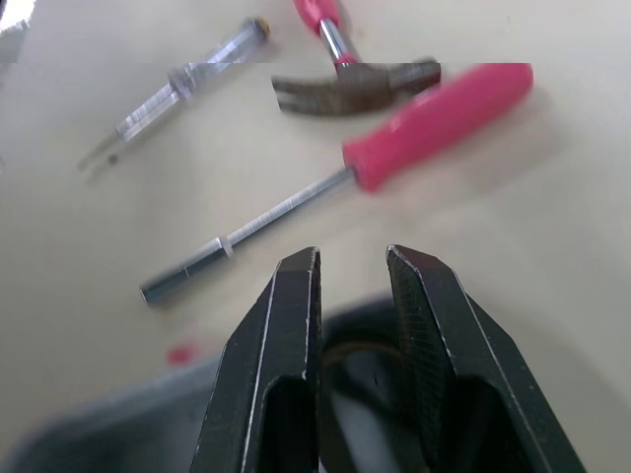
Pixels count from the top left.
How far back from the lens is the point at (130, 137)? Tell me briefly.
The z-distance from the camera to the point at (130, 137) is 19.0 cm.
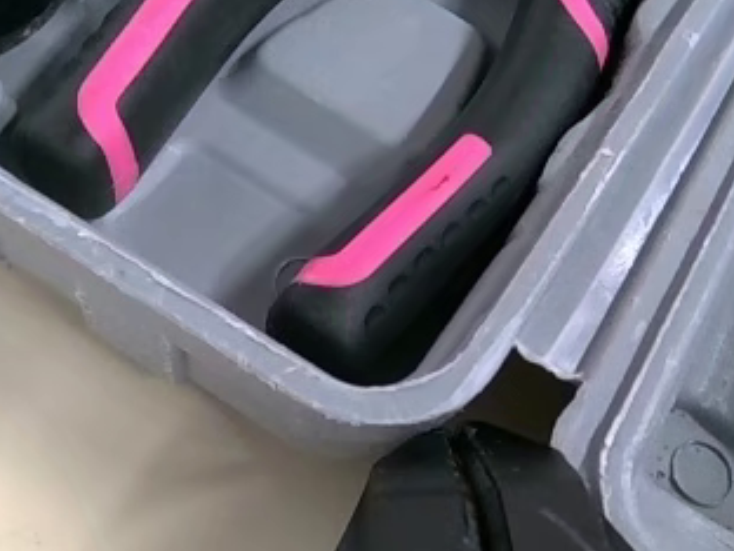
How far back from the lens is the point at (572, 363)? Tell me briefly.
The z-distance from the camera to the point at (572, 363) is 8.4 cm.
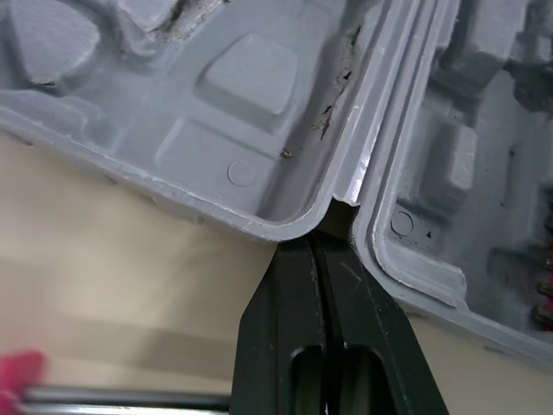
How far back from the lens is the point at (134, 113)? Tell me briefly.
The z-distance from the camera to the point at (134, 113) is 9.7 cm.
